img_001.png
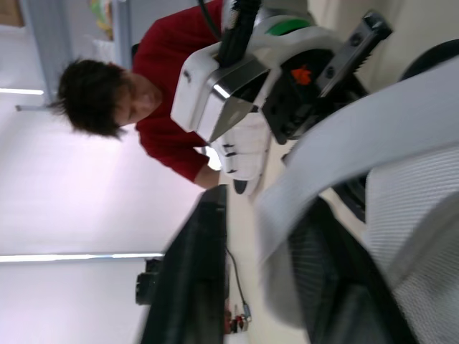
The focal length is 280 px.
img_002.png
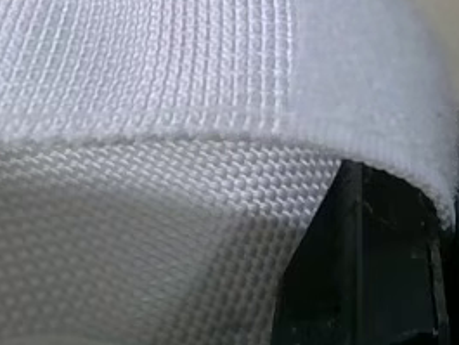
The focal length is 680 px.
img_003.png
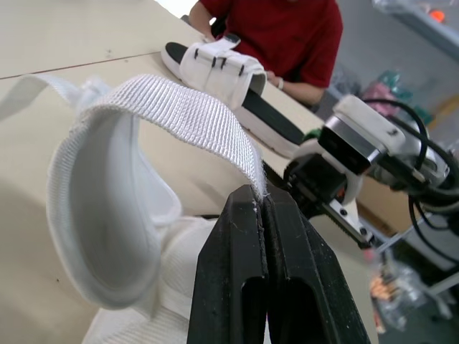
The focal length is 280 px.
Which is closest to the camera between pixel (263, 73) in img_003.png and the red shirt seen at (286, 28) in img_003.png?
Pixel (263, 73) in img_003.png
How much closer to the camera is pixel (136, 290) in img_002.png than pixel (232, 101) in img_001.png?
5.0 cm
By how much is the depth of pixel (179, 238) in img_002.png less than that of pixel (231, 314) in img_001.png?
52.9 cm
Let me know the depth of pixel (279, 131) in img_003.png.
39.3 cm
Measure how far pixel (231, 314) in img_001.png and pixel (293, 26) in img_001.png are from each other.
60.4 cm
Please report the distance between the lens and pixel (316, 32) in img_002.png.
6.2 cm
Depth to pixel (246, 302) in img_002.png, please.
9.3 cm
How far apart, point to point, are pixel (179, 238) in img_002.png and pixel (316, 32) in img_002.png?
3.8 cm
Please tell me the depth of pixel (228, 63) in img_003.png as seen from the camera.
38.0 cm
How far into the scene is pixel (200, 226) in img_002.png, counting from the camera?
9.1 cm
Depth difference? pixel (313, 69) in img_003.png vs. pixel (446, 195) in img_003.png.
77.4 cm
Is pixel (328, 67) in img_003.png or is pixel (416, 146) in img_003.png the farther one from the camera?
Pixel (328, 67) in img_003.png
